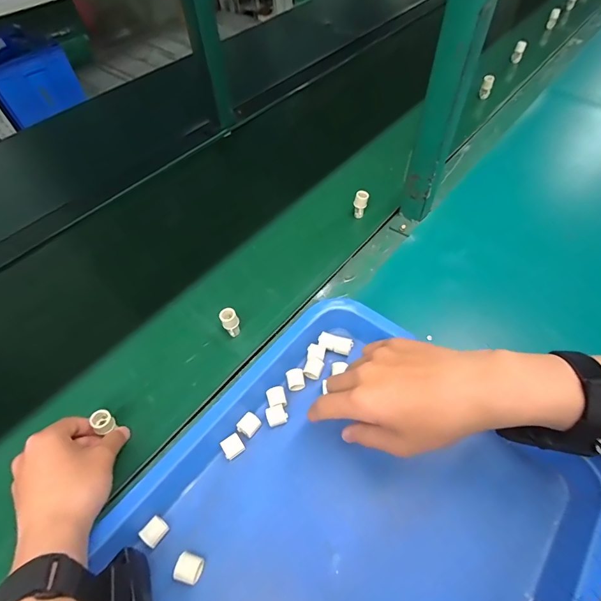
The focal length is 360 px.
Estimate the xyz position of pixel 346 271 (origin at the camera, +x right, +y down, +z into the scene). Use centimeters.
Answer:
(6.6, -4.1, 51.3)

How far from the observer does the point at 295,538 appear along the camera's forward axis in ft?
1.16

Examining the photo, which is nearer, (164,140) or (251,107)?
(251,107)

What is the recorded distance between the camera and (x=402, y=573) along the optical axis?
334mm

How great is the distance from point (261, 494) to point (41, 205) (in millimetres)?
1016

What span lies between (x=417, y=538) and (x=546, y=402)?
19.5cm

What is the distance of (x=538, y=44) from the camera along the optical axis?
1054 mm

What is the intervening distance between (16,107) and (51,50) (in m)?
0.32

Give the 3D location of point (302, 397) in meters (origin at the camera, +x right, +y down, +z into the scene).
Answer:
(0.002, 0.107, 0.405)

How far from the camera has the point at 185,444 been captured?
1.191 ft

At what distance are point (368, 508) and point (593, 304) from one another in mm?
736

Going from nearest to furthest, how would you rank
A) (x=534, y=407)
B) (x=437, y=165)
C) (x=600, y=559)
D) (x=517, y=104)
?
(x=534, y=407)
(x=600, y=559)
(x=437, y=165)
(x=517, y=104)

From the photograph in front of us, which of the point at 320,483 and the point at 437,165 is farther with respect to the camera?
the point at 437,165

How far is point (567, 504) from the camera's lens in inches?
13.10

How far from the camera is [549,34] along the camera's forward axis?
104.1cm

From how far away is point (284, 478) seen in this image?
1.230 feet

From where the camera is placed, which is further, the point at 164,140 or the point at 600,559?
the point at 164,140

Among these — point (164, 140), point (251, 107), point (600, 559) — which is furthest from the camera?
point (164, 140)

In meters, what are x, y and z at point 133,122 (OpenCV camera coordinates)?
(-0.490, -0.524, 1.082)

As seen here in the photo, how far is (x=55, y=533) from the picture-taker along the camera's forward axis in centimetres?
26.3

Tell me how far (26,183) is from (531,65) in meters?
1.41

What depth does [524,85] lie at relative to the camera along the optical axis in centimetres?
79.0

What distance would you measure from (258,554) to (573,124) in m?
0.91
